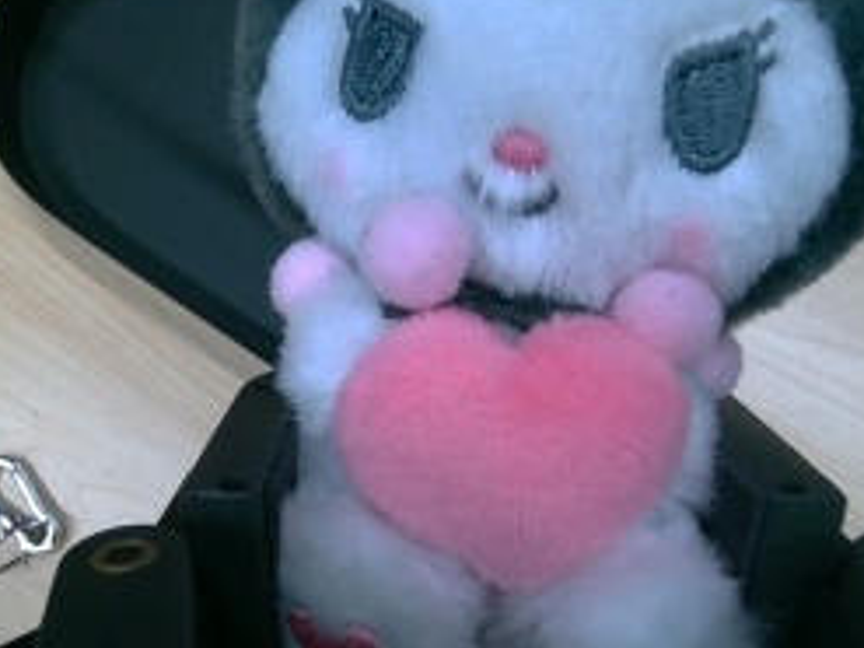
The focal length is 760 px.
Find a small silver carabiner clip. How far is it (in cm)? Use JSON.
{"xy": [33, 523], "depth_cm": 32.2}
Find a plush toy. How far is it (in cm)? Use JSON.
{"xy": [526, 96], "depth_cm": 5.7}
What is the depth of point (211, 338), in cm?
32.5
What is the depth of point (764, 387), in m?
0.304
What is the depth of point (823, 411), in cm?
30.1
